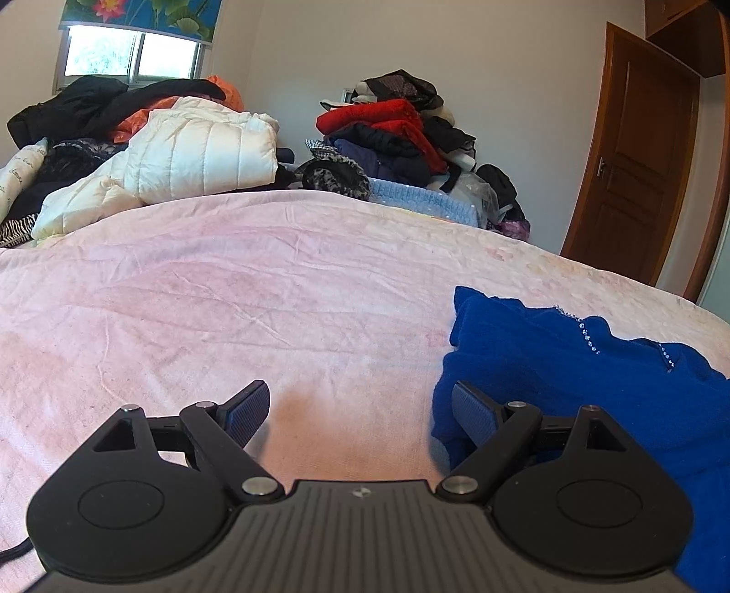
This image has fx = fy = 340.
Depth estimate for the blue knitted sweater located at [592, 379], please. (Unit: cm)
20.8 cm
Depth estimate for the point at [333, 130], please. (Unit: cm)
162.9 cm
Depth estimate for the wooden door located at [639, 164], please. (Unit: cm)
161.3 cm
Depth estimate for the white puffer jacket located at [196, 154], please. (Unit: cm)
47.6 cm
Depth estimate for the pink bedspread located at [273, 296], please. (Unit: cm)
25.9 cm
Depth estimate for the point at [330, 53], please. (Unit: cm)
195.8 cm
